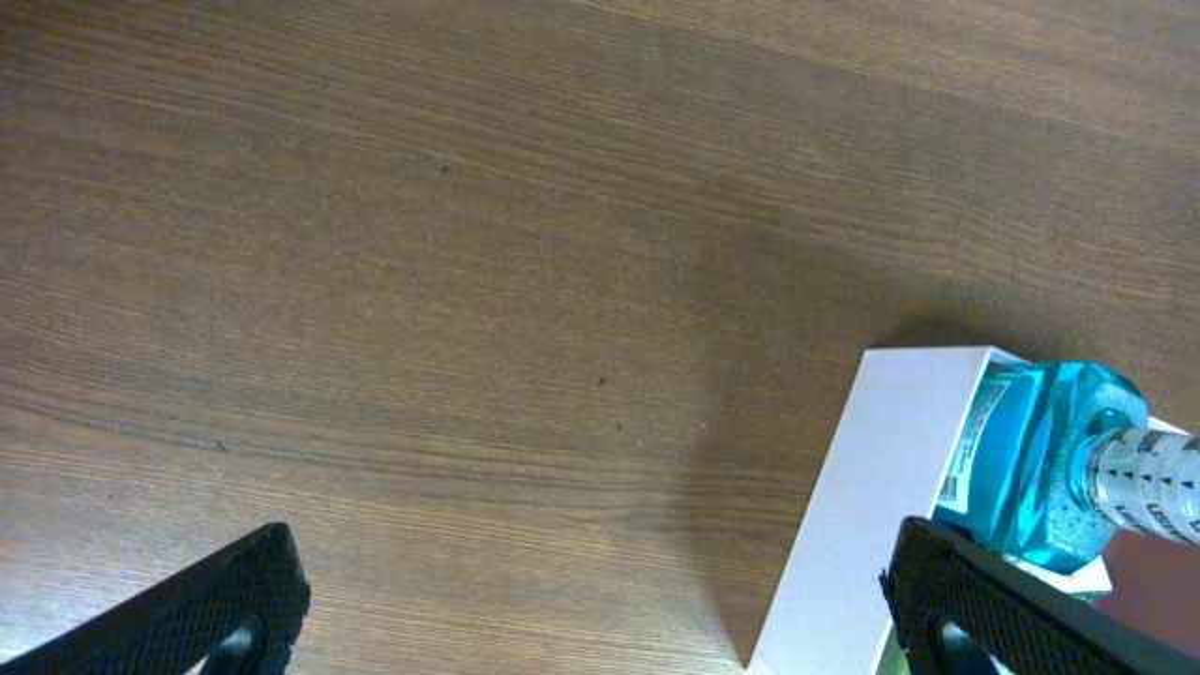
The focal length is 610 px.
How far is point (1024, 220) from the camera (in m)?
0.361
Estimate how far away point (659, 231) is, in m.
0.333
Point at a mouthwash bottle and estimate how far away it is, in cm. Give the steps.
Pixel: (1064, 475)
Endpoints: (1050, 568), (1120, 378)
Size in pixels = √((1120 - 1050)² + (568 - 378)²) = 202 px
Real size ≈ 7.3 cm
Depth = focal length · real size / size in pixels = 610 · 7.3 / 202 = 22.0 cm
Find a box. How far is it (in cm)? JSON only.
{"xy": [827, 629], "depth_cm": 28.5}
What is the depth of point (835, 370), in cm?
34.2
